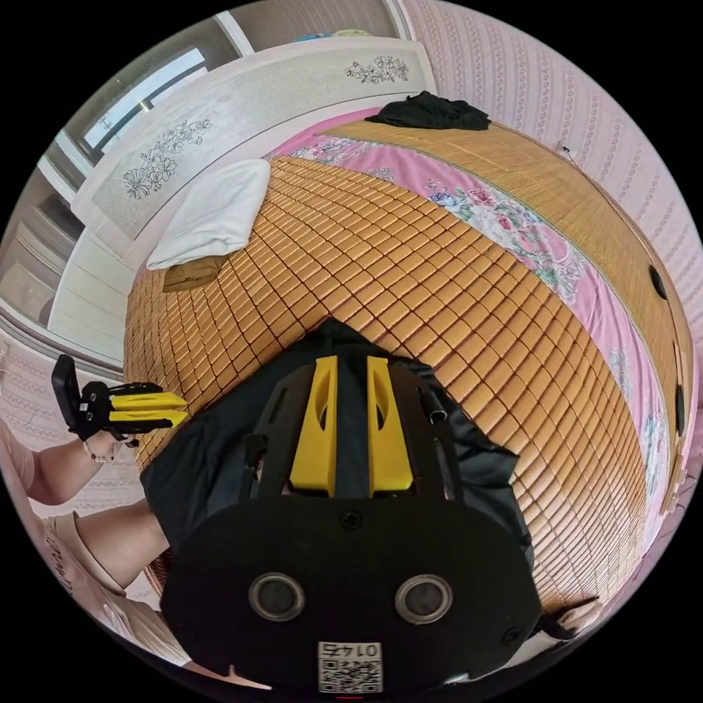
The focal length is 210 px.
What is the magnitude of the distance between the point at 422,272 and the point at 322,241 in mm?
164

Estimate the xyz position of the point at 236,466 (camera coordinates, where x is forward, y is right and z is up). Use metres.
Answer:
(0.212, -0.145, -0.133)

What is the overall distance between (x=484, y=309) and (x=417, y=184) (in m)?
0.29

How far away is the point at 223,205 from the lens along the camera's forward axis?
0.913 ft

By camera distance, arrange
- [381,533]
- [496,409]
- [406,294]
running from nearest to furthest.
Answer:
[381,533] → [496,409] → [406,294]

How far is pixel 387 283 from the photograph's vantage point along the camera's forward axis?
0.821 ft

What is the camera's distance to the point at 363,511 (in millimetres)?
46

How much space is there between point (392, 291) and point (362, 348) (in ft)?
0.28

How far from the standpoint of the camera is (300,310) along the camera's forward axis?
0.862 feet

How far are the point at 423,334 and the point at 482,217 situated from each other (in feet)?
0.83

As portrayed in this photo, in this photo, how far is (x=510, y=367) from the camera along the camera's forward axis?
0.637 feet

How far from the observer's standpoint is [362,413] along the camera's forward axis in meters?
0.21

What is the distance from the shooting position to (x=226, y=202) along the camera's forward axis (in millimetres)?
280

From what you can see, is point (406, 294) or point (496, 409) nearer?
point (496, 409)

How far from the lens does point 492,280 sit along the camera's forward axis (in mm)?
225

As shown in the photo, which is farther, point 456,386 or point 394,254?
point 394,254

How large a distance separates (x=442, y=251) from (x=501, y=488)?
29.9 centimetres

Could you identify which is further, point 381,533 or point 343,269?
point 343,269

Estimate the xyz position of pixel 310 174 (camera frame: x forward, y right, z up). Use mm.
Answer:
(379, -106, 452)

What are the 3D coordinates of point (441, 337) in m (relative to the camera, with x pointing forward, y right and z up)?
(0.220, 0.099, 0.025)

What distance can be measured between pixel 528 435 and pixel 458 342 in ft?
0.44

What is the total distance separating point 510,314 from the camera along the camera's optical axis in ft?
0.69

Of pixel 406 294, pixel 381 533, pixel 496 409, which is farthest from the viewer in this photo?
pixel 406 294
